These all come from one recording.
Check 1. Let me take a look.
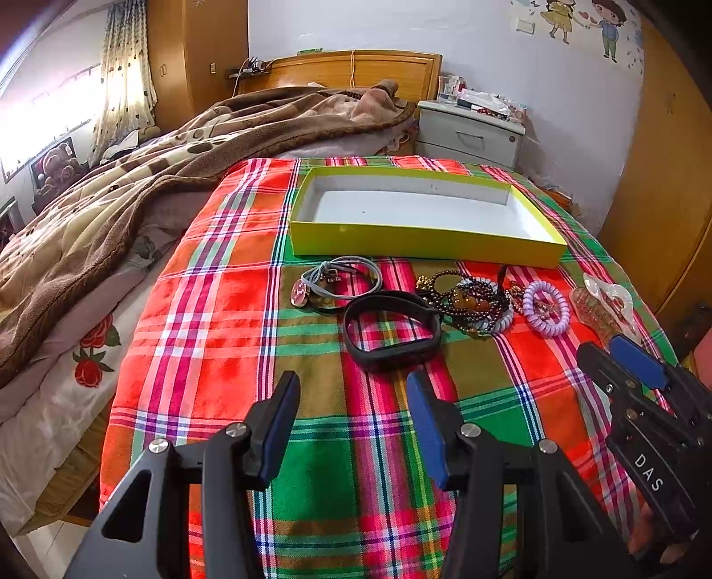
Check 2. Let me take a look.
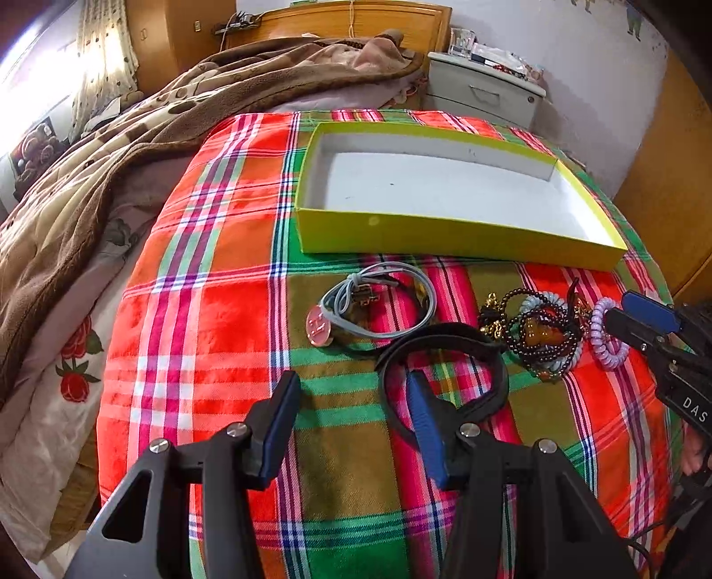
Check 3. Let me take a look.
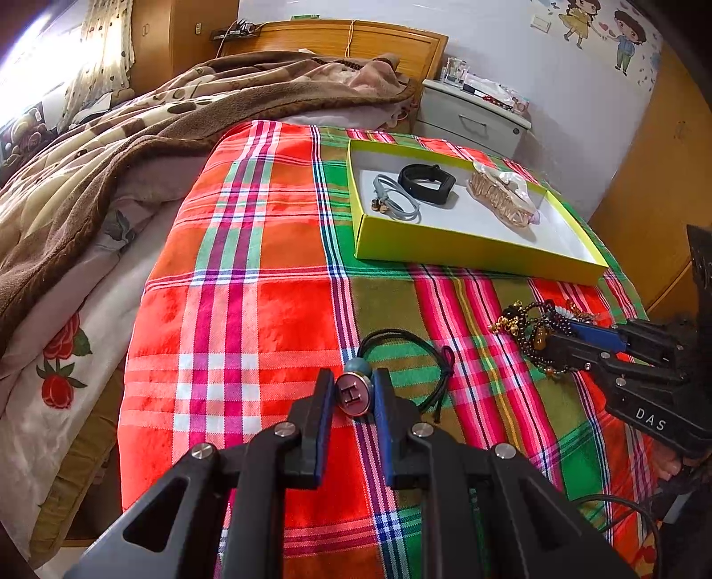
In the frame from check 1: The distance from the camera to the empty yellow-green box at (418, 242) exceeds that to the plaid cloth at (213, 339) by 51 mm.
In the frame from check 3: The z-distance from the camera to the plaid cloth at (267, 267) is 160 mm.
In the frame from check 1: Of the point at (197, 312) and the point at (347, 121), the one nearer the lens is the point at (197, 312).
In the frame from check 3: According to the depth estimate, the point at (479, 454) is 68 mm from the camera.
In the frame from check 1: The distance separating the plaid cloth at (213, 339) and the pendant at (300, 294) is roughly 70 mm.
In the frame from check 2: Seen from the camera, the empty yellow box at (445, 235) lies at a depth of 151 mm.
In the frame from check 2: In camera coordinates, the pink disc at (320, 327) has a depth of 130 mm.
